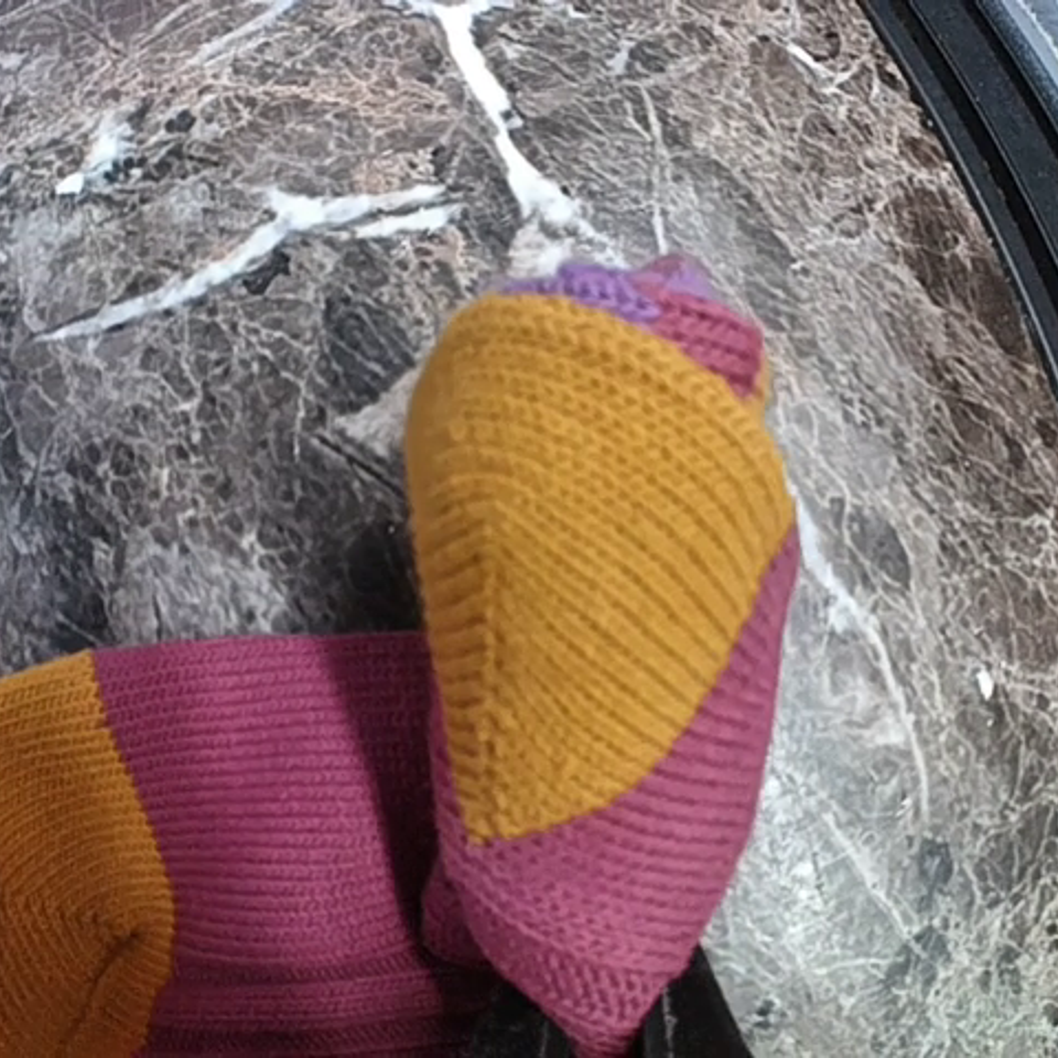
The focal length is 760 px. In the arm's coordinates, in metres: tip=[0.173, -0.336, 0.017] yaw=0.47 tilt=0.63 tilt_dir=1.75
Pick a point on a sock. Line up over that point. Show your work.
Sock: at (602, 534)
Where the gripper would land: (594, 914)
Gap right in the picture ≈ -0.009 m
Gap up in the picture ≈ 0.046 m
Picture right, in the arm's axes = (cos(yaw), sin(yaw)) = (cos(0.47), sin(0.47)) = (0.892, 0.453)
Picture up, in the arm's axes = (-sin(yaw), cos(yaw)) = (-0.453, 0.892)
Move = gap right · picture right + gap up · picture up = -0.009 · (0.892, 0.453) + 0.046 · (-0.453, 0.892) = (-0.029, 0.037) m
Goal = tip + move = (0.173, -0.336) + (-0.029, 0.037) = (0.144, -0.299) m
Distance to move = √((-0.029)² + 0.037²) = 0.047 m
Lined up before the move (within 0.02 m)? 0.047 ≥ 0.02, so no
